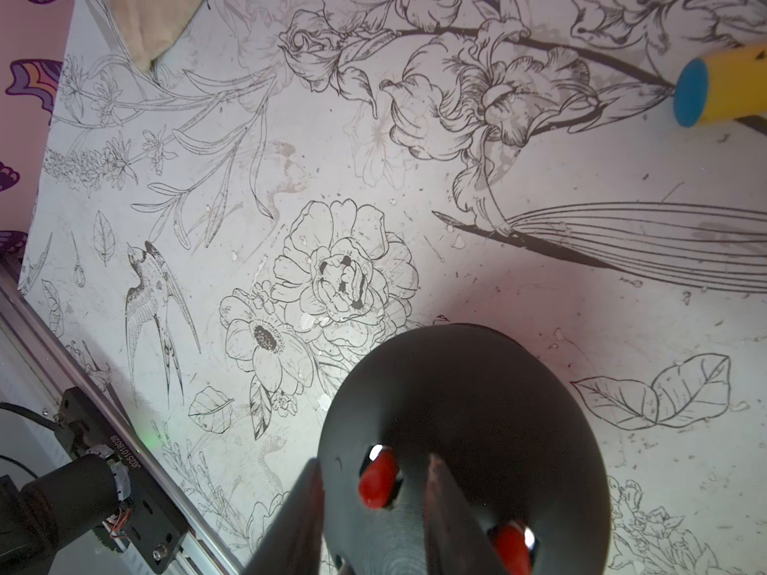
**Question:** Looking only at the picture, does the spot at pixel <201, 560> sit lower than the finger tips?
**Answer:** yes

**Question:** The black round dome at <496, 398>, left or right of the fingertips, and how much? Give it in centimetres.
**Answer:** right: 4.0 cm

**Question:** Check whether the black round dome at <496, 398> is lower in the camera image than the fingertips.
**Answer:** no

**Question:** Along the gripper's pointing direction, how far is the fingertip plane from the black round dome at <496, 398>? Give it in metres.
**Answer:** 0.020 m

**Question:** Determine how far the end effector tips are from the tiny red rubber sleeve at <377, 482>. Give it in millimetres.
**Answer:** 5 mm

